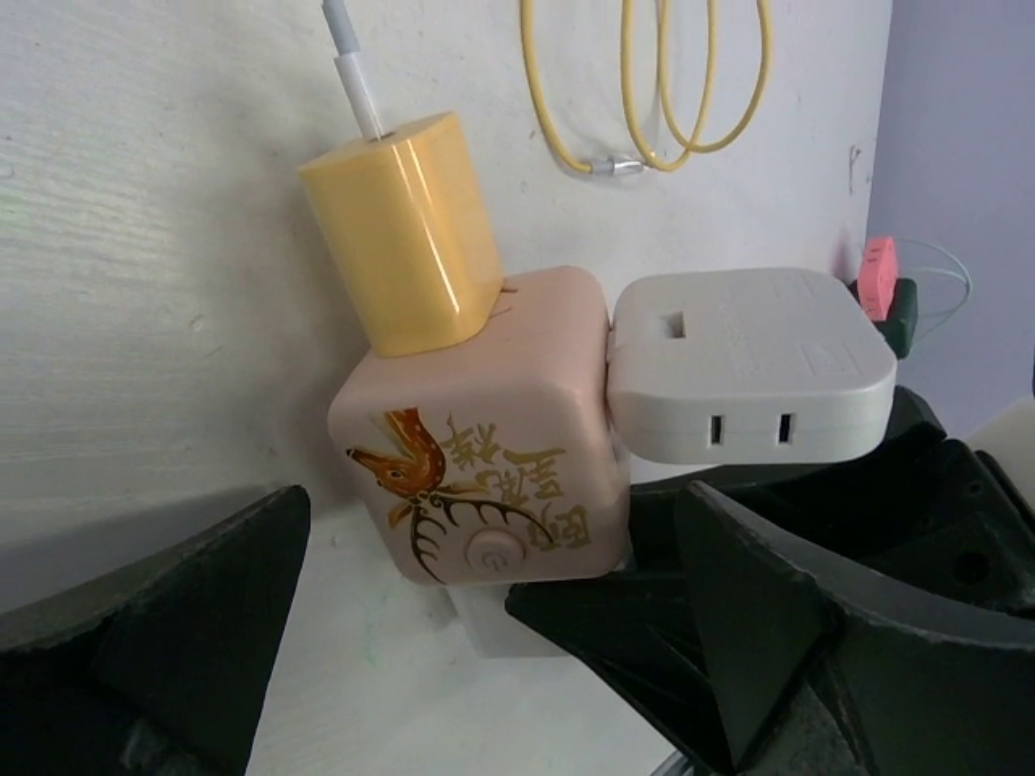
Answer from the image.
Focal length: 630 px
A person stands across from the camera looking straight at it. To that person, is the white flat adapter at (752,364) on the left or right side of the peach cube adapter at (487,469)?
Left.
With y pointing up, when moving the mouse from the white flat adapter at (752,364) to the yellow cylindrical plug, is the vertical offset negative or positive?
Positive.
To separate the white flat adapter at (752,364) from the yellow cylindrical plug by inserting the gripper between them, on which side of the white flat adapter at (752,364) does it enter in the image, left or right?
Left.
